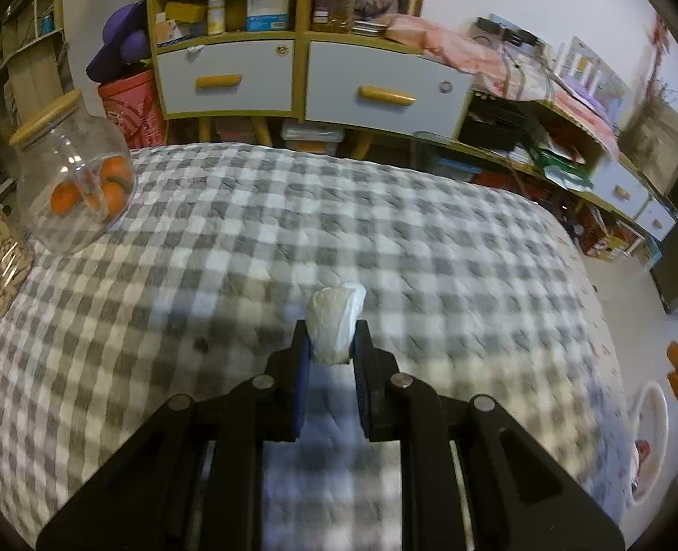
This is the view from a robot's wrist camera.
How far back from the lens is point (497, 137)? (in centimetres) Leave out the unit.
55.9
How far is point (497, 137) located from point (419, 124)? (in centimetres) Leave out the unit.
22.7
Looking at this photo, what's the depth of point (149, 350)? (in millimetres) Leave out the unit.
135
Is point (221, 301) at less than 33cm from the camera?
Yes.
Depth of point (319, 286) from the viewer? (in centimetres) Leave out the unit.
18.2
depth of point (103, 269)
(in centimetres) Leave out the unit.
15.8
